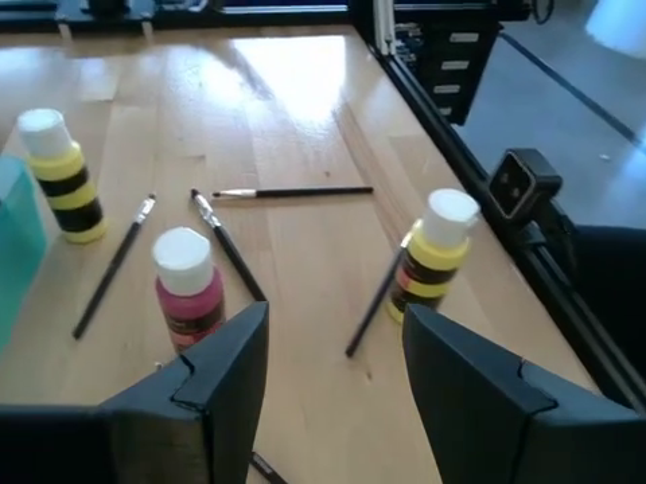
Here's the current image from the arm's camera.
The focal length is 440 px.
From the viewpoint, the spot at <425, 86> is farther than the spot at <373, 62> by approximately 17.5cm.
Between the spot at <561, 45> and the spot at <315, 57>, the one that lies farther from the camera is the spot at <561, 45>.
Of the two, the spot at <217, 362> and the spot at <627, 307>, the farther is the spot at <627, 307>.
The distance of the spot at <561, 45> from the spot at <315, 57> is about 300.7cm.
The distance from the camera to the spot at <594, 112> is 232.5cm.
